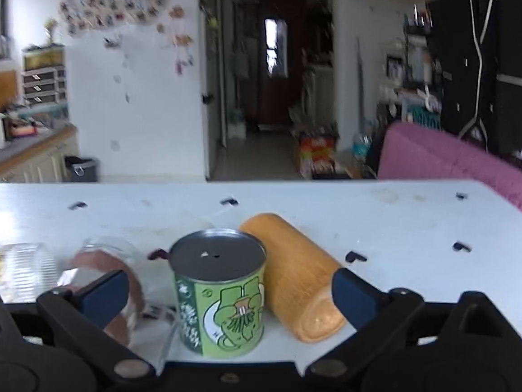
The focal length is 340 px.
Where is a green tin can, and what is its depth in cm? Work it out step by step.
Position in the image: (217, 265)
Edges: (176, 293), (263, 293)
Span in pixels = 263 - 176 = 87 px
Real span: about 6.2 cm
Distance = focal length * real span / span in pixels = 340 * 6.2 / 87 = 24.2 cm
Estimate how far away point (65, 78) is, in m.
2.325
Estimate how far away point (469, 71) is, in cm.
69.4
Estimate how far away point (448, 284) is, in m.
0.296
